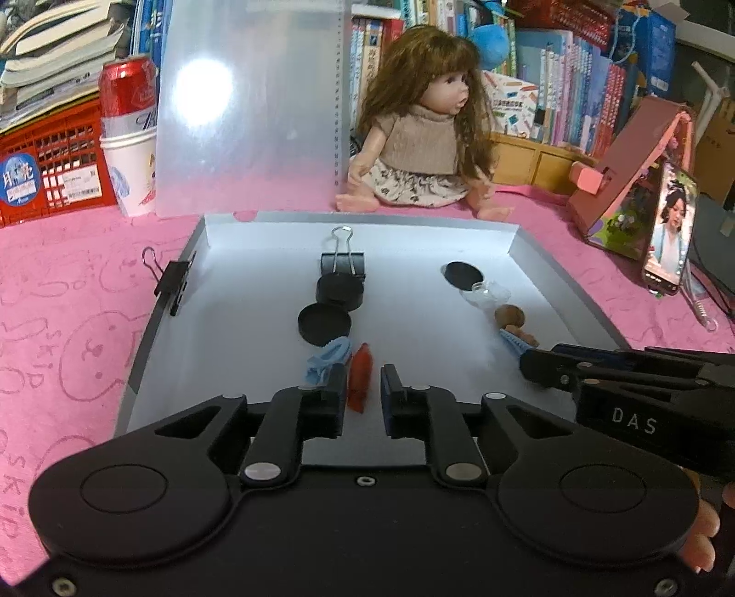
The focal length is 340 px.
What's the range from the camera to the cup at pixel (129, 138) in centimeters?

approx. 26.6 cm

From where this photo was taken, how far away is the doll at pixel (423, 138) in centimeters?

approx. 37.4 cm

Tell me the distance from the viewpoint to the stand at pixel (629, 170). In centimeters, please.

approx. 33.3 cm

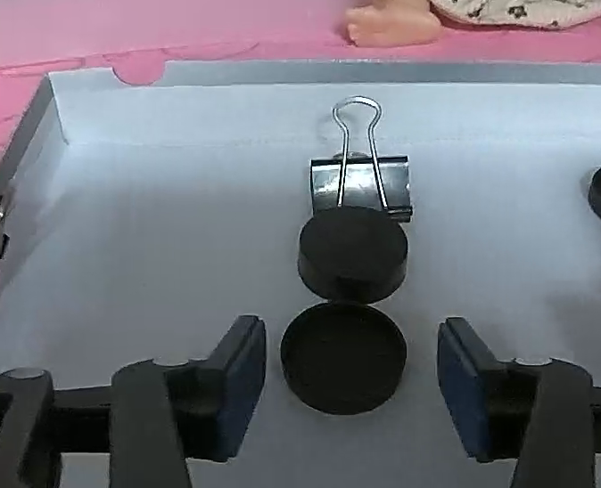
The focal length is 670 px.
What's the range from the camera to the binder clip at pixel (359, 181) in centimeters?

approx. 21.8 cm

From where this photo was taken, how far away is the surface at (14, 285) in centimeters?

approx. 19.7 cm

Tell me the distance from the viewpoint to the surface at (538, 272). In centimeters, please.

approx. 20.5 cm

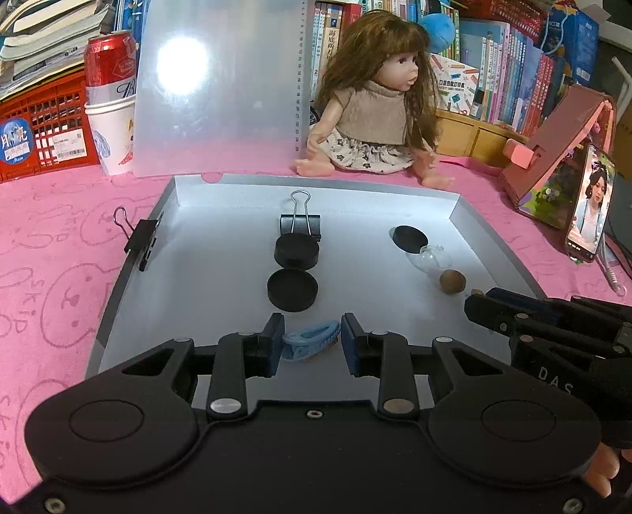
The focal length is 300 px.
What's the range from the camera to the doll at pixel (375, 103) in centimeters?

approx. 34.3 cm

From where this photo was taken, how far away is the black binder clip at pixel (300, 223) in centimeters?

approx. 23.9 cm

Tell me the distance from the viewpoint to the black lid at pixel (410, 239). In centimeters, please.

approx. 25.9 cm

